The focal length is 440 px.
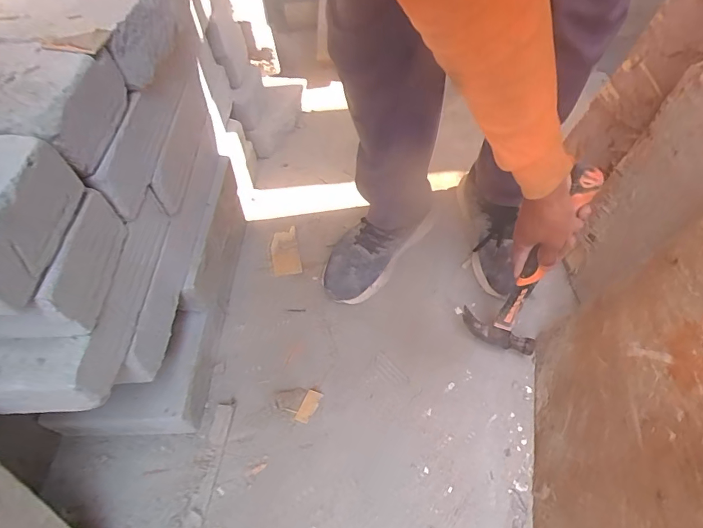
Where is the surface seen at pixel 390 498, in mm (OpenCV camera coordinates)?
(56, 328, 607)

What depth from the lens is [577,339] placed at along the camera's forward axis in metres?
0.59

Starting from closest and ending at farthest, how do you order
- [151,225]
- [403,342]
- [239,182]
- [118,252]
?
[118,252], [151,225], [403,342], [239,182]

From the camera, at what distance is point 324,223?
902 millimetres

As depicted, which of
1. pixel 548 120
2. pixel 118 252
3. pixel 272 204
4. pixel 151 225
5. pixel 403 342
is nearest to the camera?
pixel 548 120

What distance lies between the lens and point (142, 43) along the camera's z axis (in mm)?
556

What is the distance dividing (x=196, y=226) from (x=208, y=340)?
0.614ft

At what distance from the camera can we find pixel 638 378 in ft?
1.52

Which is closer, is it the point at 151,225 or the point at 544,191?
the point at 544,191

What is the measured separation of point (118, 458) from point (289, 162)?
2.129 ft

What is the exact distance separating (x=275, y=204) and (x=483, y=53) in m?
0.72

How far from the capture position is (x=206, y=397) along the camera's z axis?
716mm

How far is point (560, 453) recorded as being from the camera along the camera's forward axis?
21.89 inches

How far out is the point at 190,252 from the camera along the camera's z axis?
2.239 feet

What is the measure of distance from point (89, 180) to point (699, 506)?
65.8 centimetres

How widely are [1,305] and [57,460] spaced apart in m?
0.41

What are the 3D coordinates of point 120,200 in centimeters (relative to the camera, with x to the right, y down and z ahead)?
(-26.0, -7.3, 52.5)

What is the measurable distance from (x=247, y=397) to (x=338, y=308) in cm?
20.9

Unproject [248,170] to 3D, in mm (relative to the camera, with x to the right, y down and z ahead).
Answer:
(-209, -193, 923)

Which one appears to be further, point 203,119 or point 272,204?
point 272,204

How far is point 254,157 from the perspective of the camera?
95.8cm

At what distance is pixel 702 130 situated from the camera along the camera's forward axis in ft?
1.74

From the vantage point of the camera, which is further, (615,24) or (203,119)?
(203,119)
